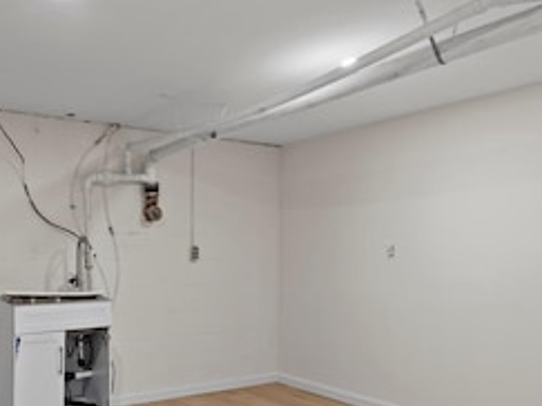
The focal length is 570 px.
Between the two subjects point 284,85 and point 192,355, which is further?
point 192,355

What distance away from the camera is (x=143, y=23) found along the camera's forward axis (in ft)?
8.75

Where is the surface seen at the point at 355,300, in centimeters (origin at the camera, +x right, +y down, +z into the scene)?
(67, 82, 468)

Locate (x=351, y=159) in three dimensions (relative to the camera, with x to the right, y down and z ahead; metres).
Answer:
(0.63, -0.32, 4.85)

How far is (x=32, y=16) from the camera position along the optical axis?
254 cm

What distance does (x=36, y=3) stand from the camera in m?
2.42

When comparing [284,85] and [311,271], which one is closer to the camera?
[284,85]

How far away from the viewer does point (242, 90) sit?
3.71m

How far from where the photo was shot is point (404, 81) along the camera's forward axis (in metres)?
3.60

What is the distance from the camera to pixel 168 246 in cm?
477

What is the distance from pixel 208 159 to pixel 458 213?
2160mm

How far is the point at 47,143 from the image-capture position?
13.9ft

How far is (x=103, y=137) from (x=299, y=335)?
8.06 feet

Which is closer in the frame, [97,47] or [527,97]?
[97,47]

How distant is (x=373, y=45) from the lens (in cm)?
302

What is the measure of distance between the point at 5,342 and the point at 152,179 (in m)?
1.62

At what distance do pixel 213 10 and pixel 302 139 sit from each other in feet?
9.03

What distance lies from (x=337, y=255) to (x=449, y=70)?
1.97 m

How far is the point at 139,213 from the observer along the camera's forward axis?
463cm

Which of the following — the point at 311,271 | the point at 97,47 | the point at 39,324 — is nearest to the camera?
the point at 97,47

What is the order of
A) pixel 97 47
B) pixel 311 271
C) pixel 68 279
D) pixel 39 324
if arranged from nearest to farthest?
pixel 97 47 < pixel 39 324 < pixel 68 279 < pixel 311 271

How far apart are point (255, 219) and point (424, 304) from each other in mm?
1830

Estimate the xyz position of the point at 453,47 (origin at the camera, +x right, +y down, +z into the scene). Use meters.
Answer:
(0.72, -0.61, 2.49)
